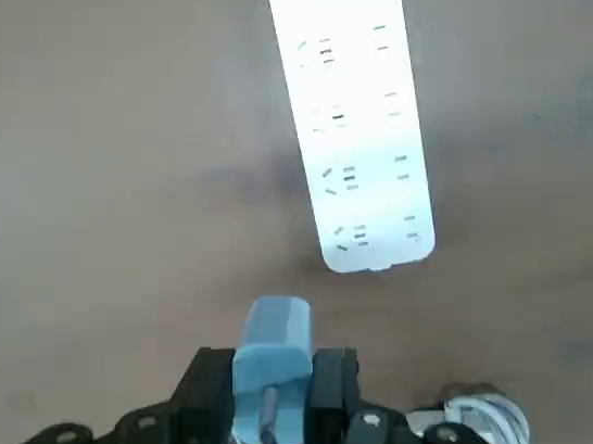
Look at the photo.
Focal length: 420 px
### Depth of the surface at <320, 189> minus depth of the surface at <81, 435>? A rough figure will do. Tell me briefly.
Looks like 20 cm.

### How far away does the surface at <474, 398> sit from the point where this was shot? A rough figure will do. Tell me briefly.
32 cm or so.

### the surface at <36, 114> vs the surface at <287, 396>, which is further away
Tell me briefly.
I think the surface at <36, 114>.

### what is distance of the surface at <477, 87> to the camera
A rough figure will do. Tell me briefly.
The camera is 29 cm from the surface at <477, 87>.

### How far away from the viewer does the surface at <310, 164> sit? A rough figure will do. Tell me briefly.
29 cm.

